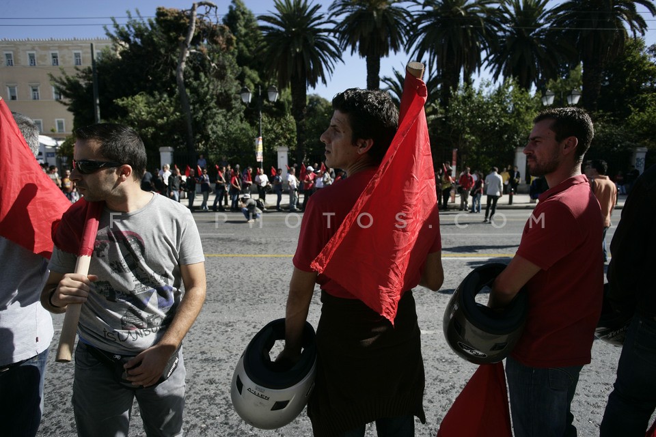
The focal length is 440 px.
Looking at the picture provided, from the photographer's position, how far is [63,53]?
56.9m

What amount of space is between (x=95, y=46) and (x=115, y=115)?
35.5 metres

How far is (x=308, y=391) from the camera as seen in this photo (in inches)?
70.2

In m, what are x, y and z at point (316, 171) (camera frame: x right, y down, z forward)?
(-0.64, -2.55, 23.88)

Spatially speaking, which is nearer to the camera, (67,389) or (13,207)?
(13,207)

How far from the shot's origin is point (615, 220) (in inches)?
517

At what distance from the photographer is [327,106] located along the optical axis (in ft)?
141

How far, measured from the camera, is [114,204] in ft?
6.40

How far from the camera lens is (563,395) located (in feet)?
6.32

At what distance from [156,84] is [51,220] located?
31.5 metres

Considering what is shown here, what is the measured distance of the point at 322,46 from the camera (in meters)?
25.1

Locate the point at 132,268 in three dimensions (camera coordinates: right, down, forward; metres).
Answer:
(-0.86, 0.22, 1.96)

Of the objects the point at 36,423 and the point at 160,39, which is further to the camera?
the point at 160,39

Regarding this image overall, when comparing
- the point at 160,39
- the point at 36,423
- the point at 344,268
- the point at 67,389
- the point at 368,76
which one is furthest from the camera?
the point at 160,39

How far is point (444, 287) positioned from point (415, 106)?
4.40 m

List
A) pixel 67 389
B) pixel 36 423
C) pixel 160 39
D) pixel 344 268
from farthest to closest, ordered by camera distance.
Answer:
pixel 160 39
pixel 67 389
pixel 36 423
pixel 344 268

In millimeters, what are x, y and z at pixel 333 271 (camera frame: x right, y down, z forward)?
(20, 203, 1703)

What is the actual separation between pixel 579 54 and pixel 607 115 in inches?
281

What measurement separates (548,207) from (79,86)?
34564 millimetres

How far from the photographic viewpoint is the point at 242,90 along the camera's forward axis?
19.5 meters

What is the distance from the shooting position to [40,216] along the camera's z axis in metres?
2.05

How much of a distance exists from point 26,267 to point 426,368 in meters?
2.88

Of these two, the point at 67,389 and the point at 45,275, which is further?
the point at 67,389
